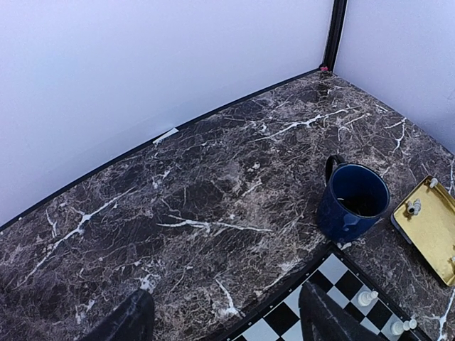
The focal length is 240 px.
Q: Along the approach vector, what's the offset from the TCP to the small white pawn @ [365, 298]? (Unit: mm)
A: about 94 millimeters
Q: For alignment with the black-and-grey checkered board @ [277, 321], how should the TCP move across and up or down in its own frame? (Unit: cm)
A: right 6.3 centimeters, then down 17.5 centimeters
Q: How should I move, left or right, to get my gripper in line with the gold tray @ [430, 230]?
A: right
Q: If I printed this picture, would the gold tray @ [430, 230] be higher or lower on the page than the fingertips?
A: higher
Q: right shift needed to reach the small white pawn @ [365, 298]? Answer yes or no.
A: yes
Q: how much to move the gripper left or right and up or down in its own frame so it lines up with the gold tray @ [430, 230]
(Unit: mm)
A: right 364 millimeters, then down 134 millimeters
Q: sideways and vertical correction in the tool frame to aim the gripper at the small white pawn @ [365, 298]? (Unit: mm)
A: right 178 millimeters, then down 156 millimeters
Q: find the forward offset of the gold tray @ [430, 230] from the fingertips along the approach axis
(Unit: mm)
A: about 182 millimeters
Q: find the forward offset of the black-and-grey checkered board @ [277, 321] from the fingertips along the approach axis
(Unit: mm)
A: about 91 millimeters
